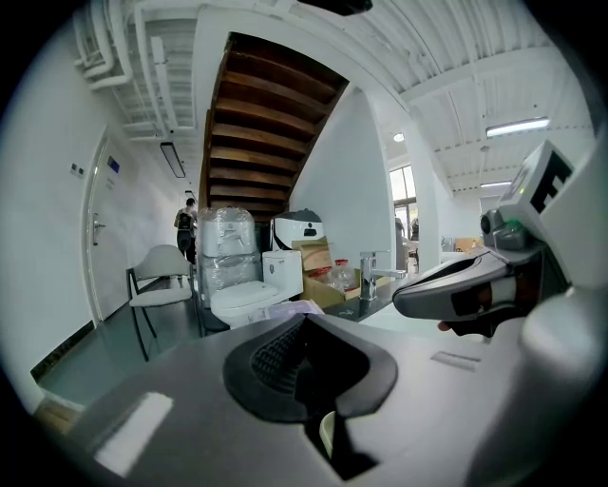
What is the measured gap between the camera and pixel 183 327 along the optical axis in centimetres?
101.8

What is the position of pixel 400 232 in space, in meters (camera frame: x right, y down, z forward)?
(1.257, -0.133, 1.672)

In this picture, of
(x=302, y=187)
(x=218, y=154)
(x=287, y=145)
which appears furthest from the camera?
(x=302, y=187)

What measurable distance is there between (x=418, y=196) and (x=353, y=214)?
102.4 centimetres

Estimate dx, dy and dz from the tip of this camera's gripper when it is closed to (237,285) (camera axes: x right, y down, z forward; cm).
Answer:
(-54.9, 29.3, 95.1)

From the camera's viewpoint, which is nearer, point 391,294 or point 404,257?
point 391,294

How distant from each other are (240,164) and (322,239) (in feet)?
4.752

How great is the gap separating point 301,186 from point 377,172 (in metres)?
1.165

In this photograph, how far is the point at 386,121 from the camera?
1.852 m

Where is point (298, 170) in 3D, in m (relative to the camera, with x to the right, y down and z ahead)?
(-0.084, -1.054, 1.963)

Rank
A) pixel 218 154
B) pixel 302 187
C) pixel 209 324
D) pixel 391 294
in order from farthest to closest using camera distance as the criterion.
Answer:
pixel 302 187, pixel 218 154, pixel 209 324, pixel 391 294

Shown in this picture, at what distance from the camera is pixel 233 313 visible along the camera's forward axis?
29.96 inches

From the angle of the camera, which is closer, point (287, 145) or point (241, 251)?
point (241, 251)

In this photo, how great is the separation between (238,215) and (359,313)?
48.44 inches

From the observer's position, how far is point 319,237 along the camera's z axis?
157.0 cm

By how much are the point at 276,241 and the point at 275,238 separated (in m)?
0.056

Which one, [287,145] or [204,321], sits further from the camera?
[287,145]

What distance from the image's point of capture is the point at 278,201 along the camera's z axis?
244.0 centimetres

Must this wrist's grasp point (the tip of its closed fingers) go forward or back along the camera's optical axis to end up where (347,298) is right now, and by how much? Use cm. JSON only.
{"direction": "forward", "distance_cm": 68.0}

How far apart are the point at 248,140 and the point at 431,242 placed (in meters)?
2.487

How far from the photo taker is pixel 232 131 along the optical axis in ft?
4.089

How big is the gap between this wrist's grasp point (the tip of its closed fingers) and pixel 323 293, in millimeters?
912

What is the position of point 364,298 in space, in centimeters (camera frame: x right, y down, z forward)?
(21.9, 20.4, 48.4)

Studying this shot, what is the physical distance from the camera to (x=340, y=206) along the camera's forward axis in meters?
1.482

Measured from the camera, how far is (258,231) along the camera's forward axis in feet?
6.787

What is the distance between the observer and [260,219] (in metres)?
2.497

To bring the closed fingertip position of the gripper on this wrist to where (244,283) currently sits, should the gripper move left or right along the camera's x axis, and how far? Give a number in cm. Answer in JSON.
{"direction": "left", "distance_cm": 49.6}
